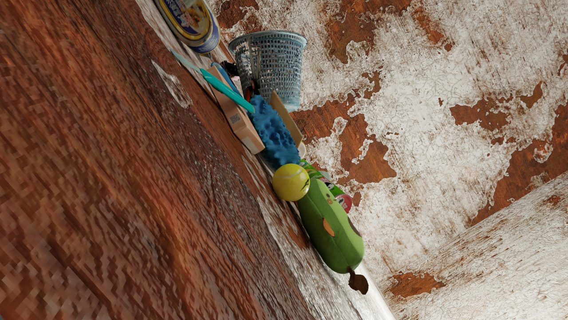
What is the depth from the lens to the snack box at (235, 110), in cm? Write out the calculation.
Opposite edges: (208, 68), (257, 153)
Physical size across the line of sight ~ 17.4 cm
Size in the image = sqrt((257 - 208)**2 + (153 - 68)**2) = 98 px
Focal length ~ 410 px
Depth = focal length * physical size / size in the image = 410 * 17.4 / 98 = 72.8 cm
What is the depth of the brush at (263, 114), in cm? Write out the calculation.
Opposite edges: (215, 63), (273, 171)
Physical size across the line of sight ~ 24.6 cm
Size in the image = sqrt((273 - 215)**2 + (171 - 63)**2) = 123 px
Depth = focal length * physical size / size in the image = 410 * 24.6 / 123 = 82.0 cm
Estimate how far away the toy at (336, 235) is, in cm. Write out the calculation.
Opposite edges: (306, 194), (367, 290)
Physical size across the line of sight ~ 22.0 cm
Size in the image = sqrt((367 - 306)**2 + (290 - 194)**2) = 114 px
Depth = focal length * physical size / size in the image = 410 * 22.0 / 114 = 79.1 cm
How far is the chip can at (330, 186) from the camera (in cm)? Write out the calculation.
Opposite edges: (302, 158), (351, 207)
Physical size across the line of sight ~ 18.5 cm
Size in the image = sqrt((351 - 302)**2 + (207 - 158)**2) = 69 px
Depth = focal length * physical size / size in the image = 410 * 18.5 / 69 = 109.9 cm
